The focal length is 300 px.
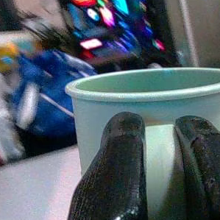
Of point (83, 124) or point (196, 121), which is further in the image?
point (83, 124)

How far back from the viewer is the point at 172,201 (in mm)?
79

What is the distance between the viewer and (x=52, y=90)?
2.639 ft

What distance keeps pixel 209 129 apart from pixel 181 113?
0.104 feet

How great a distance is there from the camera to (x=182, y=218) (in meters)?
0.08

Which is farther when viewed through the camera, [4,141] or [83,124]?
[4,141]

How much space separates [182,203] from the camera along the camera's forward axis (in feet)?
0.26

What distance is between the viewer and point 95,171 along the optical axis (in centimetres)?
6.7

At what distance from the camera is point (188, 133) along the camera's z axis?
8.0 centimetres

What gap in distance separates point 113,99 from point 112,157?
0.05 m

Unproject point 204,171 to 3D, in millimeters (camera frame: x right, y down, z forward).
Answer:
(21, 14, 64)

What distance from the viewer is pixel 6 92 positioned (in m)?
0.90

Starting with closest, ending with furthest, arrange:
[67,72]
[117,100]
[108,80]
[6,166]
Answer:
[117,100], [108,80], [6,166], [67,72]

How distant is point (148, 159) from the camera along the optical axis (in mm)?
81

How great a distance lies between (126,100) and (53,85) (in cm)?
72.0

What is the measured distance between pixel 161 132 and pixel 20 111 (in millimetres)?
718

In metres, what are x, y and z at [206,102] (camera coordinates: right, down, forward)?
(0.038, -0.003, 0.115)
